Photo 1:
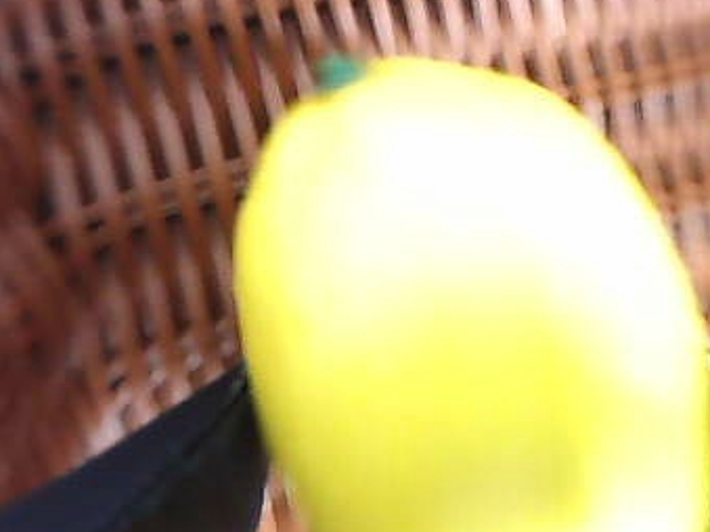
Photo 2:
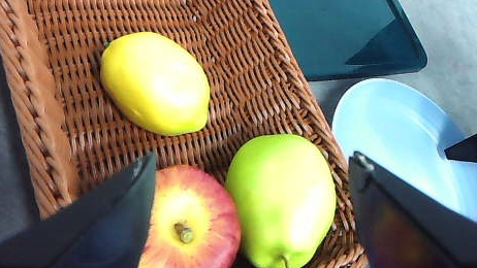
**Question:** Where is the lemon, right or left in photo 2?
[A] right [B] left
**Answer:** [B] left

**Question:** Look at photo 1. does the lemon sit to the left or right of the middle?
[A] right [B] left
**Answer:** [A] right

